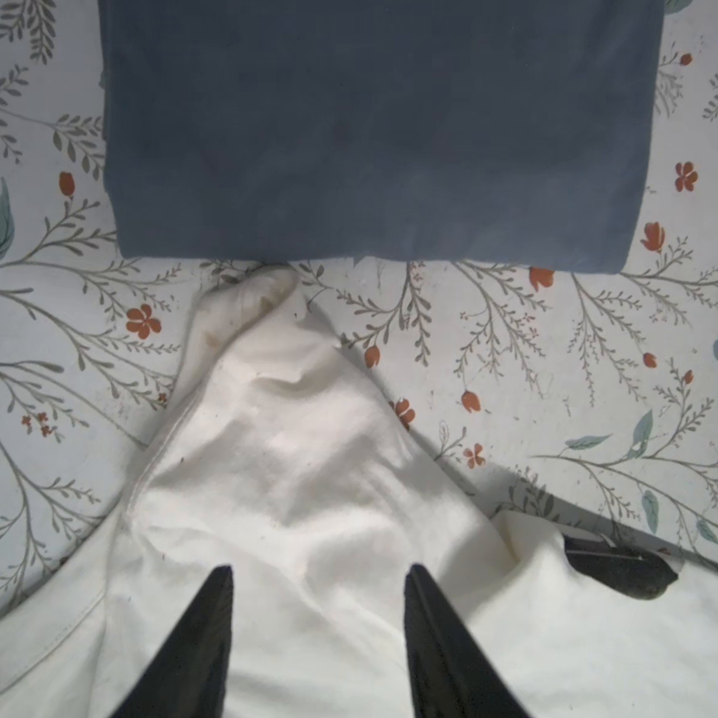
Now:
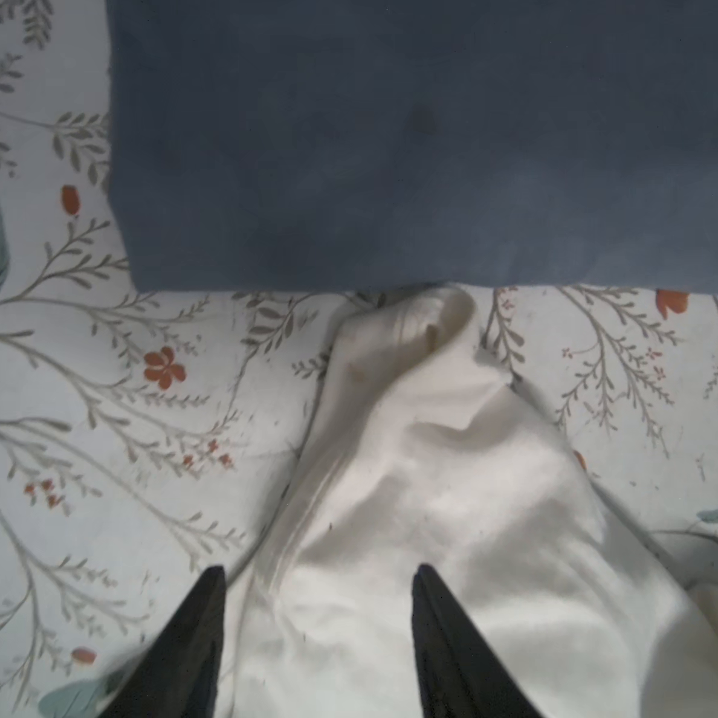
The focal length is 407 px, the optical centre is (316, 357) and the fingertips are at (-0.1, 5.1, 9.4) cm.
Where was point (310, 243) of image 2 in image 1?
[260, 221]
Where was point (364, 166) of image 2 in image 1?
[298, 164]
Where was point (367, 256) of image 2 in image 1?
[303, 233]
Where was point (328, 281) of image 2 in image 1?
[273, 253]
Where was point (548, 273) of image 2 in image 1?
[439, 251]
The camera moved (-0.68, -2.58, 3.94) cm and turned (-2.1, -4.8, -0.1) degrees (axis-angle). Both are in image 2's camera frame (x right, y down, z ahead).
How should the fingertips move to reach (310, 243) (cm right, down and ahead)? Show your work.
Same point in image 1: (260, 221)
Lens distortion: small, but non-square pixels can throw off triangulation
Estimated depth ≈ 12.8 cm
Right of the camera ≈ -0.2 cm
Down from the camera ≈ -3.4 cm
Offset = (right, down, depth) - fingertips = (-0.2, -3.4, 12.8) - (-0.1, 5.1, 9.4) = (-0.1, -8.5, 3.4) cm
Between the fingers? no
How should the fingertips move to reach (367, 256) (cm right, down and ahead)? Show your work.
Same point in image 1: (303, 233)
Lens distortion: small, but non-square pixels can throw off triangulation
Estimated depth ≈ 13.1 cm
Right of the camera ≈ 1.7 cm
Down from the camera ≈ -3.0 cm
Offset = (right, down, depth) - fingertips = (1.7, -3.0, 13.1) - (-0.1, 5.1, 9.4) = (1.8, -8.1, 3.7) cm
Between the fingers? no
